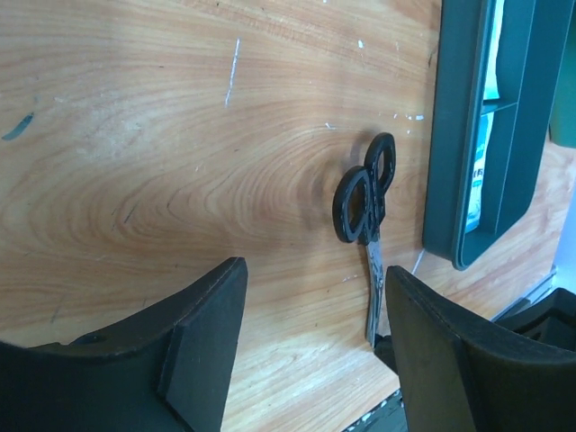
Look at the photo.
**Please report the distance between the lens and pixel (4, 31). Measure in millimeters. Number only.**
93

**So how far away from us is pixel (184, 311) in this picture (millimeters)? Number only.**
92

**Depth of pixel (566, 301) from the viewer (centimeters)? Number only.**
18.0

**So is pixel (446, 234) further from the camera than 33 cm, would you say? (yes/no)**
No

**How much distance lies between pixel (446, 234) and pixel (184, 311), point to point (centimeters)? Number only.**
20.3

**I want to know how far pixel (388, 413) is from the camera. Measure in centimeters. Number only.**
31.0

